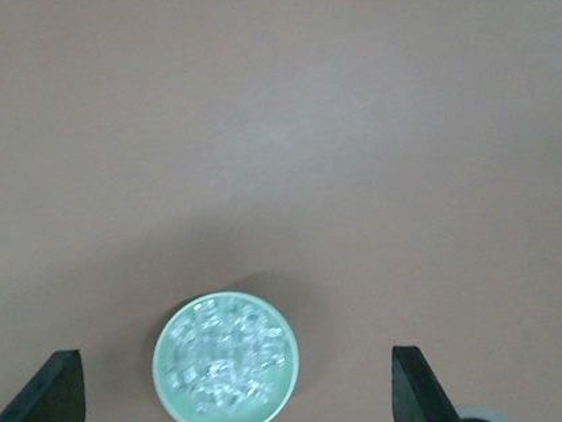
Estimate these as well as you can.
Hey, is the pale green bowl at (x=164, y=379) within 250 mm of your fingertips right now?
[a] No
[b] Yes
[a] No
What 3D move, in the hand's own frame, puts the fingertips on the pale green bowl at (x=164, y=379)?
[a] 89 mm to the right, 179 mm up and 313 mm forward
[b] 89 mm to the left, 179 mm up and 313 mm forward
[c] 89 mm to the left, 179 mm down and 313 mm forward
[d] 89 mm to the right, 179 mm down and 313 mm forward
[c] 89 mm to the left, 179 mm down and 313 mm forward
